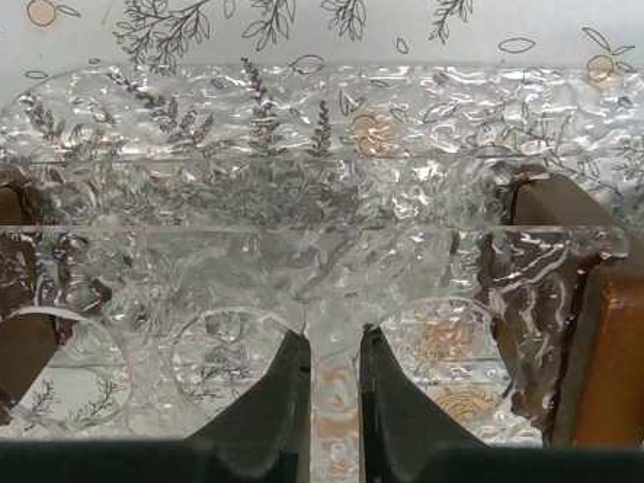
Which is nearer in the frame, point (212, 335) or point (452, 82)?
point (212, 335)

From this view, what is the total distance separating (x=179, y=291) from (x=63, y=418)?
0.137 m

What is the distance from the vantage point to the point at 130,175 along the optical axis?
17.9 centimetres

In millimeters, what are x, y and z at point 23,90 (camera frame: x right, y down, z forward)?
(-96, -48, 189)

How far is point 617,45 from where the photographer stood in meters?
0.181

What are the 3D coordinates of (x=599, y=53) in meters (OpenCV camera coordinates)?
(0.089, -0.061, 0.182)

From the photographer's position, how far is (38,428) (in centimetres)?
22.9

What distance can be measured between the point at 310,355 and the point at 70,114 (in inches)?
4.85

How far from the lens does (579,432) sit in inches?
5.09

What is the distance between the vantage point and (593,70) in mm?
183

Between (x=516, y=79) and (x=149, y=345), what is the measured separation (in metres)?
0.138

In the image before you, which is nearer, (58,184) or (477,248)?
(477,248)

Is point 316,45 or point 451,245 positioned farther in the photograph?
point 316,45

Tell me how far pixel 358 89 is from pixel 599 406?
0.118m

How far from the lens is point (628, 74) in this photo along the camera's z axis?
0.183 m

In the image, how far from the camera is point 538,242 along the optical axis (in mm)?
122

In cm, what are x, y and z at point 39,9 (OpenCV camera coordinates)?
(-8.7, -7.1, 18.1)

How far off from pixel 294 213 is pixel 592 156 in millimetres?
103

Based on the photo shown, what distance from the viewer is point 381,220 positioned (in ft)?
0.618

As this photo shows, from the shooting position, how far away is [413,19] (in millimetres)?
180

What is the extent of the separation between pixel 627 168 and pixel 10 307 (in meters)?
0.191
